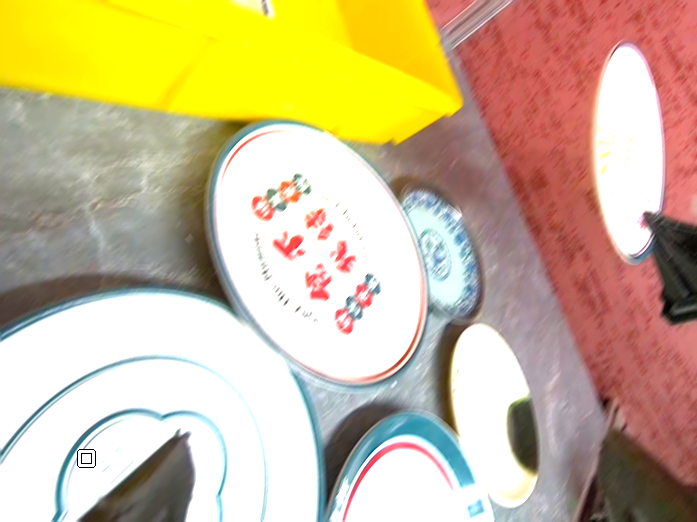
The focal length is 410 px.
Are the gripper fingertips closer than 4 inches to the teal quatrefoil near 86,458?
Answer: No
